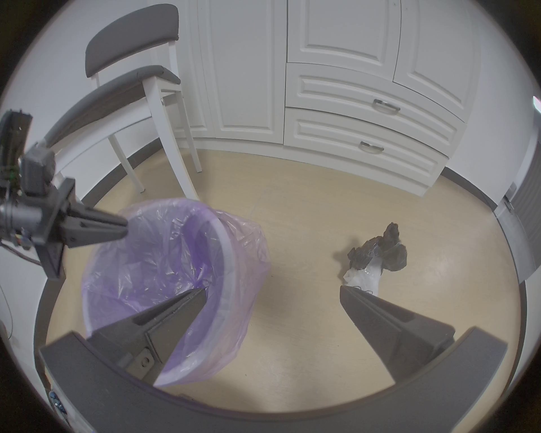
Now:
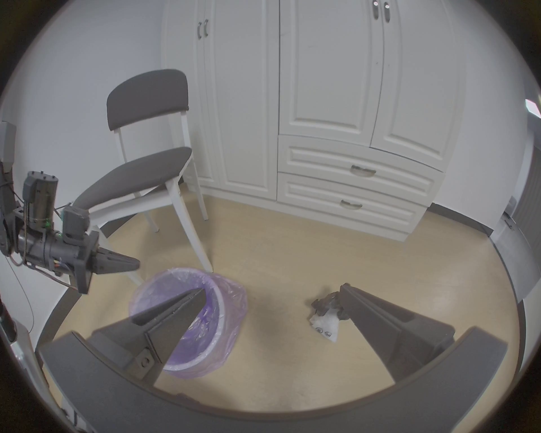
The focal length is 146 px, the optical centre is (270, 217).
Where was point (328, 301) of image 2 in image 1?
[370, 249]
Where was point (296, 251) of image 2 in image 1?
[312, 198]
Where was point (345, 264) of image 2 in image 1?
[370, 213]
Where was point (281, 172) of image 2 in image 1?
[289, 108]
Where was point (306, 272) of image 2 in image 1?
[328, 221]
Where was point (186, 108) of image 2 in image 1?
[175, 38]
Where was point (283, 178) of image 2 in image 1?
[292, 115]
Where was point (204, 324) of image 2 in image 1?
hidden
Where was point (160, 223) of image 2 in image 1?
[146, 183]
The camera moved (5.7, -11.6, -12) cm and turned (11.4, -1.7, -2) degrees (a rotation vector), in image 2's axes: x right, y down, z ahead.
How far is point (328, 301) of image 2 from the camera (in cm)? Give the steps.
In image 1: (370, 249)
Lens distortion: too large to triangulate
Estimated depth ≈ 37.9 cm
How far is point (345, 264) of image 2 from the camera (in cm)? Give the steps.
In image 1: (370, 213)
Lens distortion: too large to triangulate
Estimated depth ≈ 59.3 cm
